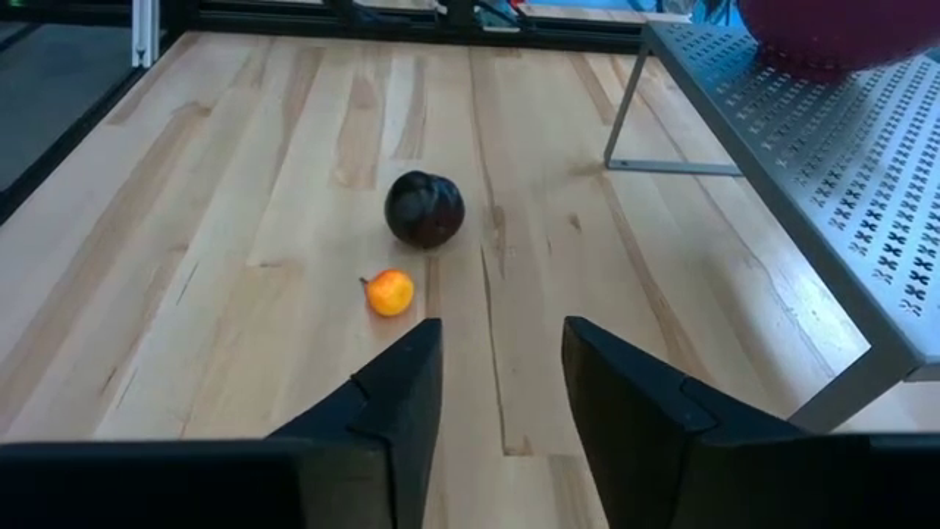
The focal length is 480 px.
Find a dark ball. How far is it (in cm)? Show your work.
Position in the image: (422, 200)
Edges: (387, 201), (461, 220)
Apparent size = √((461 − 387)² + (220 − 201)²) = 76 px
Actual size ≈ 5.6 cm
Distance from the camera = focal length × actual size / apparent size = 480 × 5.6 / 76 = 35.4 cm
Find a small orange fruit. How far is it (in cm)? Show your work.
Position in the image: (389, 288)
Edges: (368, 299), (413, 285)
Apparent size = √((413 − 368)² + (299 − 285)²) = 47 px
Actual size ≈ 3.1 cm
Distance from the camera = focal length × actual size / apparent size = 480 × 3.1 / 47 = 31.7 cm
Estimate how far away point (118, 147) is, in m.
0.44
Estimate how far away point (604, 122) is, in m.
0.55
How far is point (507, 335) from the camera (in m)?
0.33
